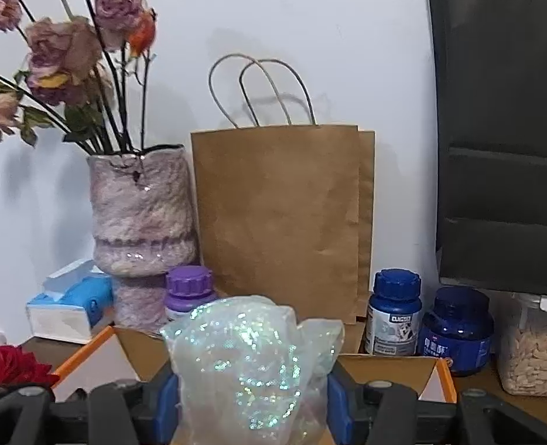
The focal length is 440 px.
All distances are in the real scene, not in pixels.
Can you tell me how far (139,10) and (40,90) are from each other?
0.130 metres

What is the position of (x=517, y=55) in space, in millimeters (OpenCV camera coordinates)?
(223, -156, 333)

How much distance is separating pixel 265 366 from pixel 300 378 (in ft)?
0.035

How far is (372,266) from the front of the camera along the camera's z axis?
0.530 m

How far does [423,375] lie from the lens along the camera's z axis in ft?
1.189

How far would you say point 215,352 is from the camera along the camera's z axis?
0.411ft

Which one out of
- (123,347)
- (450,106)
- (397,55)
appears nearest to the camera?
(450,106)

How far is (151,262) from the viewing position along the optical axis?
495 mm

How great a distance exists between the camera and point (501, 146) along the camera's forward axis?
35.2cm

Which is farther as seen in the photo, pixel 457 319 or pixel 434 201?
pixel 434 201

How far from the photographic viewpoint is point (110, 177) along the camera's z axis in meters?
0.473

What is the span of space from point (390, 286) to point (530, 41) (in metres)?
0.299

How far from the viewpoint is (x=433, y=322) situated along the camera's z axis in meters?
0.464

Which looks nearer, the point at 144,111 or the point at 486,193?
the point at 486,193

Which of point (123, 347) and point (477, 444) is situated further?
point (123, 347)

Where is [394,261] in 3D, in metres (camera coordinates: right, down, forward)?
(0.149, 0.047, 0.521)

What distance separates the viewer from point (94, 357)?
14.72 inches

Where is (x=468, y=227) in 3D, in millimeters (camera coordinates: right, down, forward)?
(180, 2, 374)

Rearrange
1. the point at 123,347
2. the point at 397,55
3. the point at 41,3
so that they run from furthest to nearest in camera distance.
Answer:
the point at 41,3, the point at 397,55, the point at 123,347

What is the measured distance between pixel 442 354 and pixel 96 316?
42.9 cm

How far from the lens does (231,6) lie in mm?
511

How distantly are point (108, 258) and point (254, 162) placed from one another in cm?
20.8
